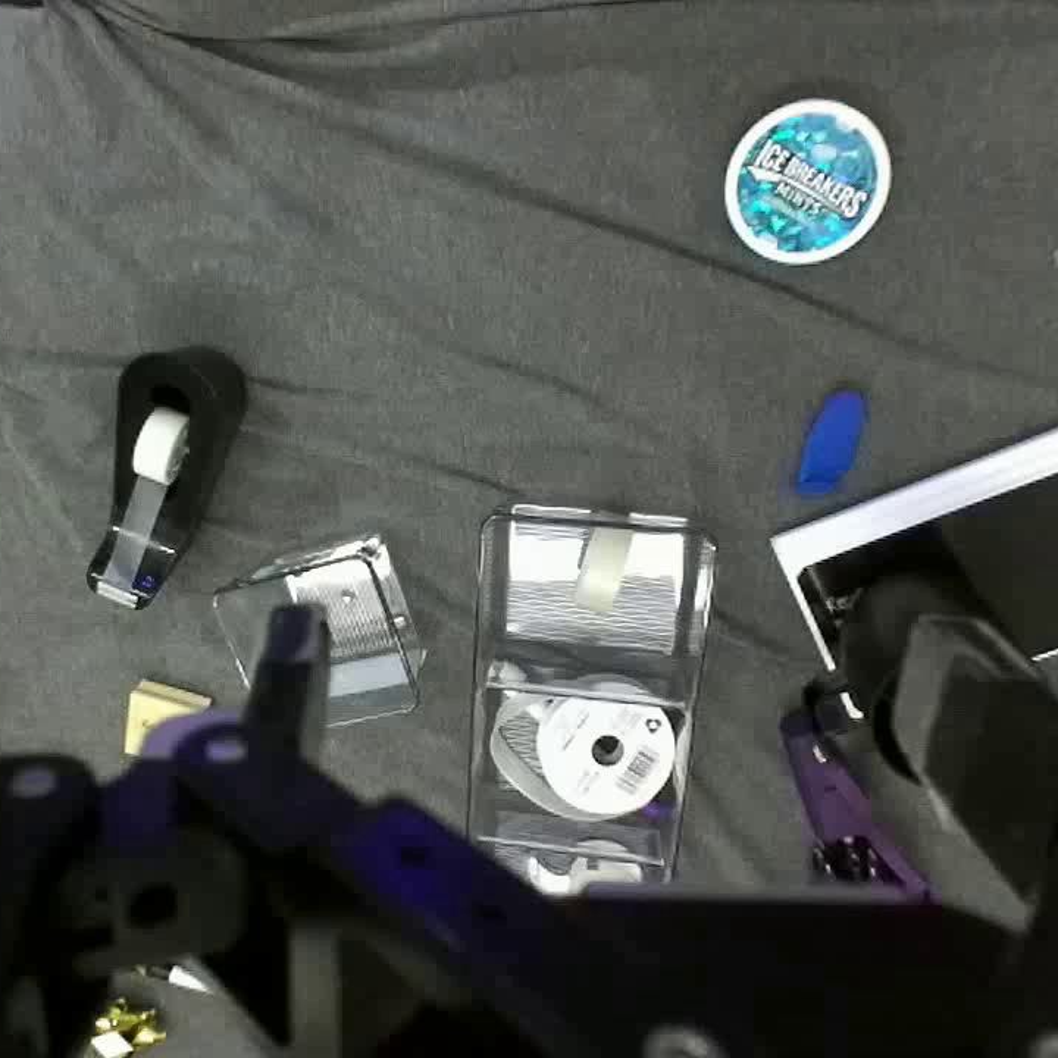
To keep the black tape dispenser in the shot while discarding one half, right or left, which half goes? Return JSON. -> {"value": "right"}
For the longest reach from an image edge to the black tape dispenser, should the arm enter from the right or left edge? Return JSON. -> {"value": "right"}
